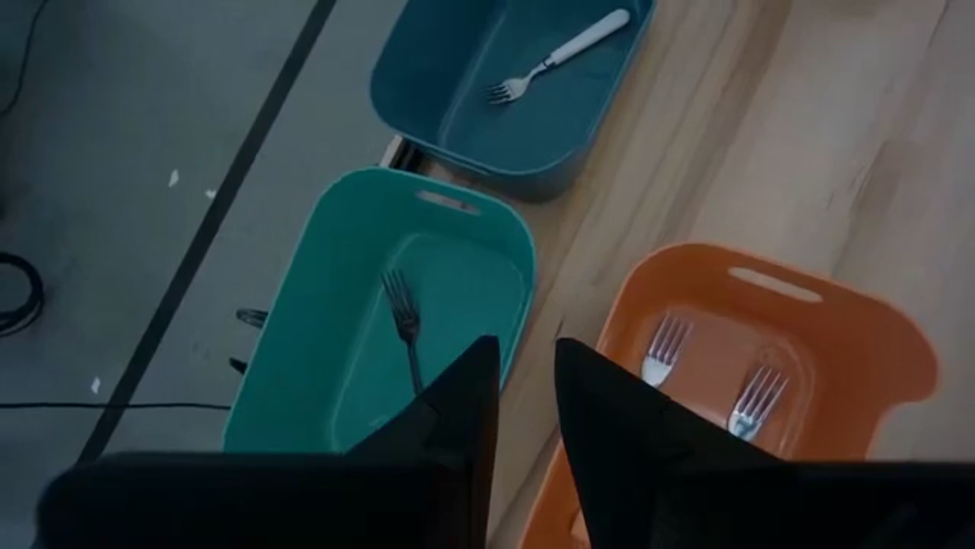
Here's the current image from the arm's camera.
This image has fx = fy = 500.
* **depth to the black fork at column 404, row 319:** 47.7 cm
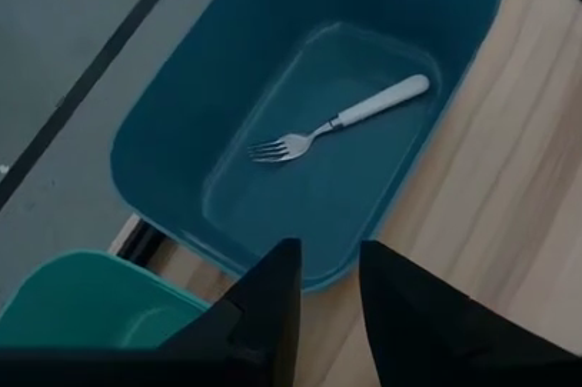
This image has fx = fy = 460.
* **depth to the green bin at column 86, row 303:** 32.9 cm
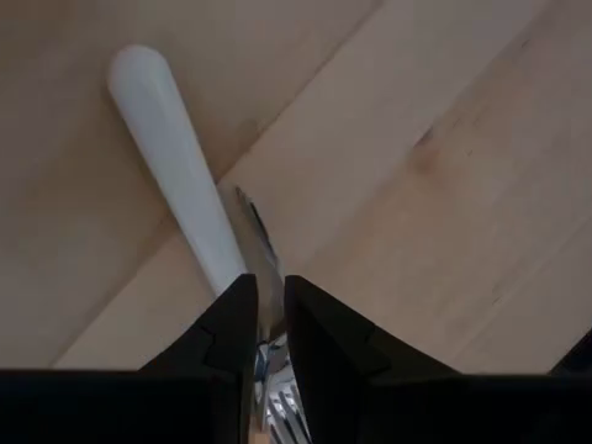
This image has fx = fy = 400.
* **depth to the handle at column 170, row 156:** 12.3 cm
